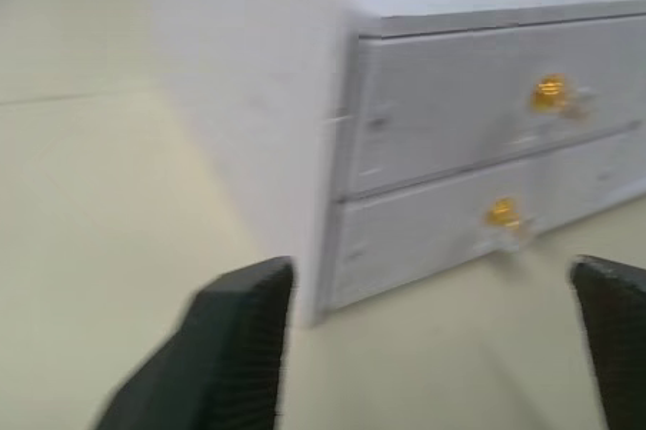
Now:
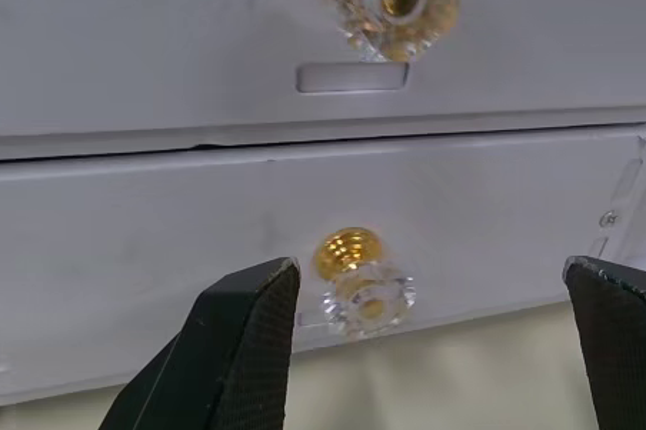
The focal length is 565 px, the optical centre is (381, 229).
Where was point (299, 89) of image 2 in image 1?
[505, 141]
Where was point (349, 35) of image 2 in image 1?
[532, 118]
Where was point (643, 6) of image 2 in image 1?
[636, 82]
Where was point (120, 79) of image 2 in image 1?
[448, 150]
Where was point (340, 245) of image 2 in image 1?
[495, 208]
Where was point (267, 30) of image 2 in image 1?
[503, 121]
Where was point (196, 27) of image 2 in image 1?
[480, 125]
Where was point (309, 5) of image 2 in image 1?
[520, 108]
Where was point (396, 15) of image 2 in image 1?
[554, 110]
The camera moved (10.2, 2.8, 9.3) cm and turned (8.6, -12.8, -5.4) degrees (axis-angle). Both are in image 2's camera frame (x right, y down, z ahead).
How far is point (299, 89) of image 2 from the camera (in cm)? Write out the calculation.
Same point in image 1: (505, 141)
Lens distortion: small
With the camera's turn undone = (505, 141) rotated by (-8.6, 12.8, 5.4) degrees = (649, 242)
Disparity in x = 649 - 299 = 350 px
Pixels from centre = 649 - 381 = 268 px
Depth = (focal length * move right - pixels from centre * move ahead) / disparity = (565 * 10.2 - 268 * 9.3) / 350 = (5763 - 2492.4) / 350 = 3270.6 / 350 = 9.3 cm
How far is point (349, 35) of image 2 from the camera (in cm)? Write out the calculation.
Same point in image 1: (532, 118)
Lens distortion: small
With the camera's turn undone = (532, 118) rotated by (-8.6, 12.8, 5.4) degrees = (681, 220)
Disparity in x = 681 - 349 = 332 px
Pixels from centre = 681 - 381 = 300 px
Depth = (focal length * move right - pixels from centre * move ahead) / disparity = (565 * 10.2 - 300 * 9.3) / 332 = (5763 - 2790) / 332 = 2973 / 332 = 9.0 cm
